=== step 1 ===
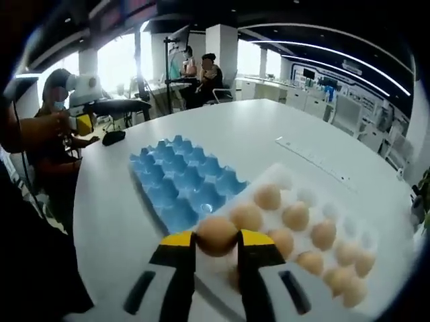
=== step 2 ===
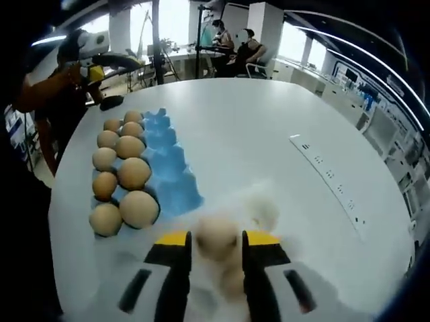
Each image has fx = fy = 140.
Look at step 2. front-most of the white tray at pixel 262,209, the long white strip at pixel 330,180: the white tray
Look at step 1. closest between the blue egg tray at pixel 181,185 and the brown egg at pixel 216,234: the brown egg
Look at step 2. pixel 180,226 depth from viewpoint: 12.6 centimetres
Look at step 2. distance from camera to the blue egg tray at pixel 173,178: 17.4 centimetres
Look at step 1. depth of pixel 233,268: 12.1 centimetres
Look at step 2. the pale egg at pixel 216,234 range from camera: 11.3 centimetres
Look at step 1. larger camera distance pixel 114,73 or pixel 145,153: pixel 114,73
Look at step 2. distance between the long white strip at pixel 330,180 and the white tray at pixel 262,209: 19.6 centimetres
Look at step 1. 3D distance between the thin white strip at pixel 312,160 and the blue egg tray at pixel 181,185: 35.2 centimetres
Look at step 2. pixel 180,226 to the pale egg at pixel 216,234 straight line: 3.7 centimetres
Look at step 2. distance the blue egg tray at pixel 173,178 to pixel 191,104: 25.7 centimetres
